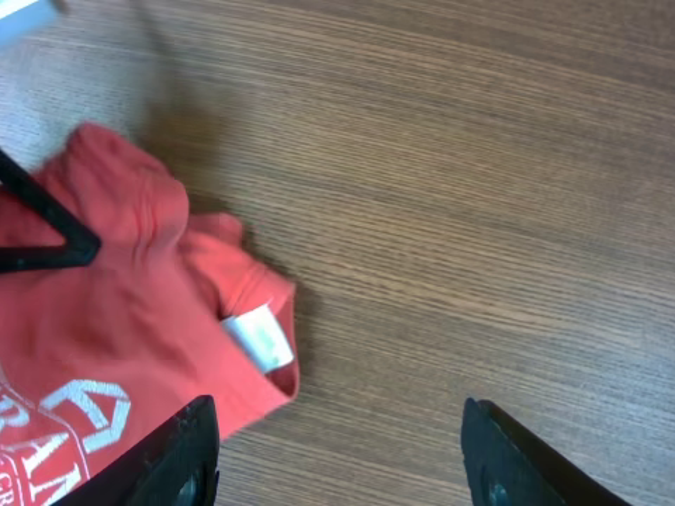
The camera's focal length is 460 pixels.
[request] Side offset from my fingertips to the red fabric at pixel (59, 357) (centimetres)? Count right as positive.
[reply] -14
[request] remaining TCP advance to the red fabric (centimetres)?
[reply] 10
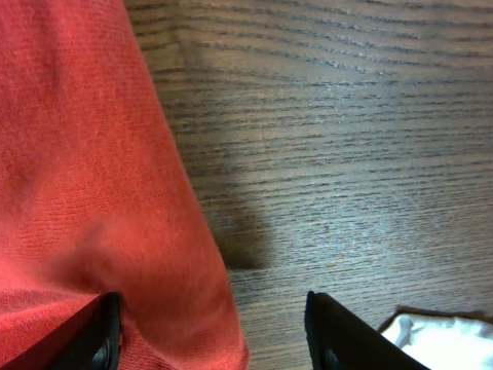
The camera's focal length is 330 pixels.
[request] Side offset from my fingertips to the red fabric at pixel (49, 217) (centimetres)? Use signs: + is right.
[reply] -4
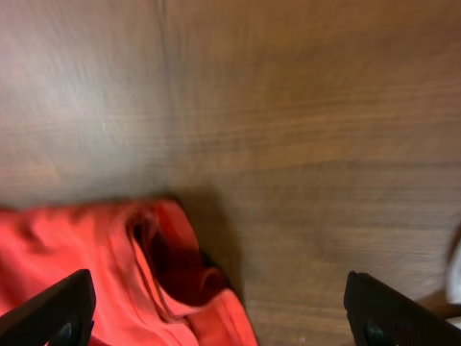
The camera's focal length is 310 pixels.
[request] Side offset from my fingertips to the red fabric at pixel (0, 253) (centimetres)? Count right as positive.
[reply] -13
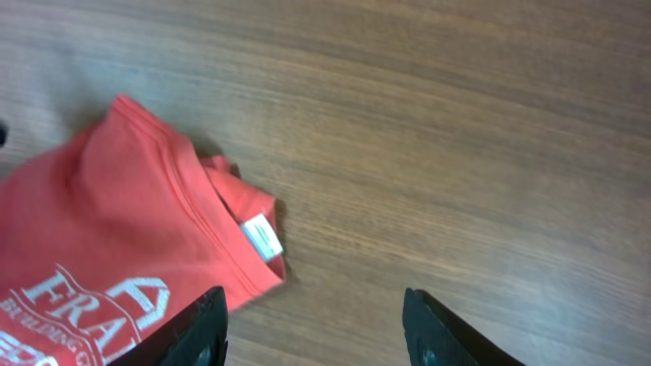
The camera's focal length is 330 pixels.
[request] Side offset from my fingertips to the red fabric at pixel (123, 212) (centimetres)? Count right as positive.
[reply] -14
